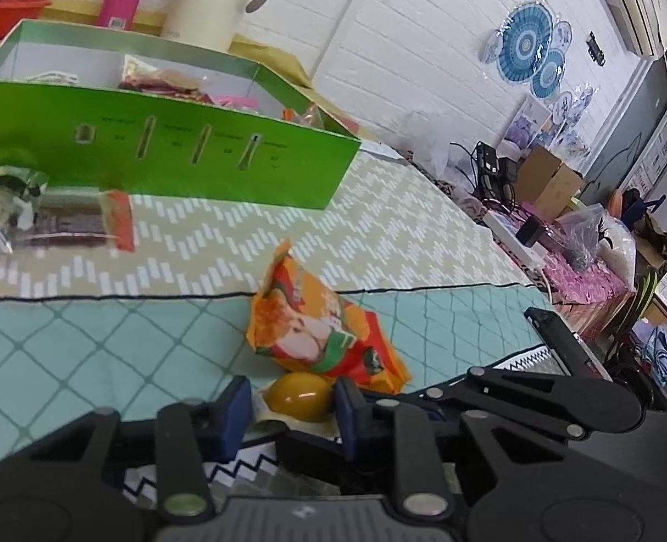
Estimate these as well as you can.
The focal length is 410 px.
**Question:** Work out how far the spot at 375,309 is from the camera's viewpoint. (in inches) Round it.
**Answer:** 11 in

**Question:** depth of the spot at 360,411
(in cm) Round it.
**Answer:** 11 cm

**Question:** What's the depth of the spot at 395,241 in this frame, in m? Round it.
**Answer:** 0.38 m

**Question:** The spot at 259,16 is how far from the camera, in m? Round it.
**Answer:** 0.73 m

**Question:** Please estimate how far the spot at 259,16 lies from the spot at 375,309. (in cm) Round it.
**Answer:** 74 cm

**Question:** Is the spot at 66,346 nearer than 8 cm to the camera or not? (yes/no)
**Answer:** no

